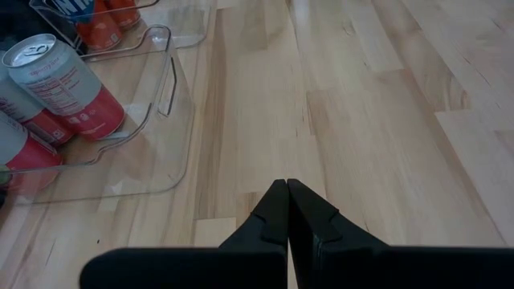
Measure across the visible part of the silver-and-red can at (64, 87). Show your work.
Real span ≈ 6.4 cm
Edge pixels: (47, 107), (85, 64)
Span in pixels = √((85 - 47)² + (107 - 64)²) = 57 px
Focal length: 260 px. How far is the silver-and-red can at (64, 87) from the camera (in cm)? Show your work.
Depth = focal length × real span / span in pixels = 260 × 6.4 / 57 = 29.2 cm
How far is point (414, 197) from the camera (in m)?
0.248
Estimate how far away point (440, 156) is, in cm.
26.8
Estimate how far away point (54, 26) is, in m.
0.418
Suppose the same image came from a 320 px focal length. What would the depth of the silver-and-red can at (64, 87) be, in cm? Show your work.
Depth = focal length × real span / span in pixels = 320 × 6.4 / 57 = 35.9 cm
